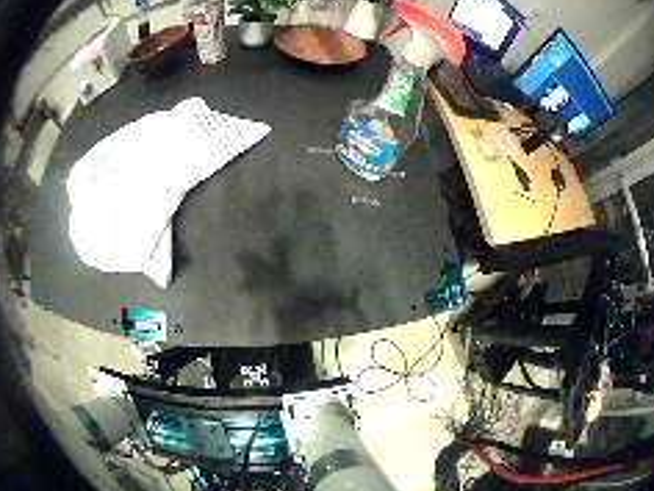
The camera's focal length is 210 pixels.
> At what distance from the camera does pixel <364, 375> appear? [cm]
101.5
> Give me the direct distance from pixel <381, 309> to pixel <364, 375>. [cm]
92.8
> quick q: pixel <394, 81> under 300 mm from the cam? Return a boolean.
true
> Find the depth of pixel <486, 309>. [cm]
94.5
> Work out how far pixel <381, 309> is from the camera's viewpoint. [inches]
12.4
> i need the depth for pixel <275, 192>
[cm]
33.6
